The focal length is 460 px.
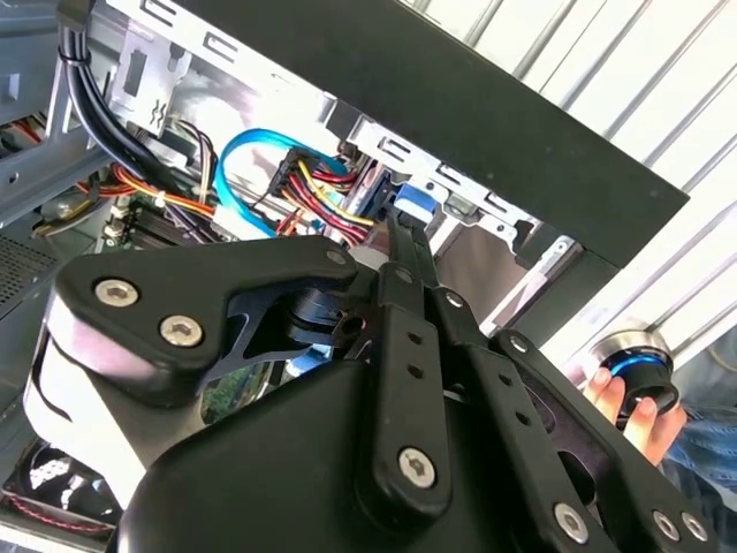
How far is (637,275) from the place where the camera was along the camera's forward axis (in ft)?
1.249

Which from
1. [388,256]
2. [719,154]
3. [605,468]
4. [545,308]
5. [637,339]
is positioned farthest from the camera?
[637,339]

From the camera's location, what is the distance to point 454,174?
0.171 metres

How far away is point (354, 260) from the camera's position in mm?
123

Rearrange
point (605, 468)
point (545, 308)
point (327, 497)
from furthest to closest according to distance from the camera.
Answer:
point (545, 308) > point (605, 468) > point (327, 497)

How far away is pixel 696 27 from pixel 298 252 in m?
0.327

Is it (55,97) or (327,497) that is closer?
(327,497)

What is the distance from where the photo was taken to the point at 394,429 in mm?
69

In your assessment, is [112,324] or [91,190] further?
[91,190]

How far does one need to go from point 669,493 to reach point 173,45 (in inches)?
11.54

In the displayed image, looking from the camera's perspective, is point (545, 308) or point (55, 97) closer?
point (545, 308)

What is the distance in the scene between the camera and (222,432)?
0.065m

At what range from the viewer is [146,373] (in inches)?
2.66

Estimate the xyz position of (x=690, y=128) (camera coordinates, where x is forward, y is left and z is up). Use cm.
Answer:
(31.9, -22.9, 10.3)

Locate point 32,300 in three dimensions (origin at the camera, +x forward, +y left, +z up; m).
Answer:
(0.325, 0.242, -0.019)

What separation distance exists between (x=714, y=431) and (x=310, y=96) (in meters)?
0.819

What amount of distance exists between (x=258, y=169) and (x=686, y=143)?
31.6 centimetres

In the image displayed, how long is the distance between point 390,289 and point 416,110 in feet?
0.234

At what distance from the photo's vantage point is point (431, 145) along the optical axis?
0.529 feet

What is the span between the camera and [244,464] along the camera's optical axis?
0.202 ft

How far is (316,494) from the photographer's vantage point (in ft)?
0.204

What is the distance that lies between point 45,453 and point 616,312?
0.496 metres

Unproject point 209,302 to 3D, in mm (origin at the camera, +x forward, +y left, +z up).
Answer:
(81, 28, -5)
